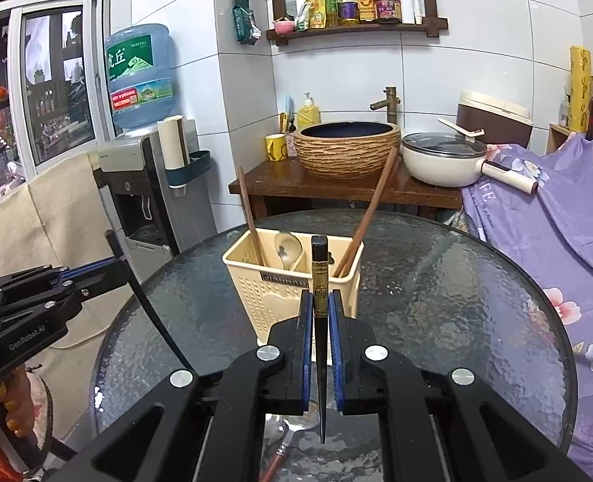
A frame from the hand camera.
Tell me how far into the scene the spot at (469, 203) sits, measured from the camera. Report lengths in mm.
692
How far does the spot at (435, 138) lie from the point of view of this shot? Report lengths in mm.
793
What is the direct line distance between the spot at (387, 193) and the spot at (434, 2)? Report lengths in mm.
833
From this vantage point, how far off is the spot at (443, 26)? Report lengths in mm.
738
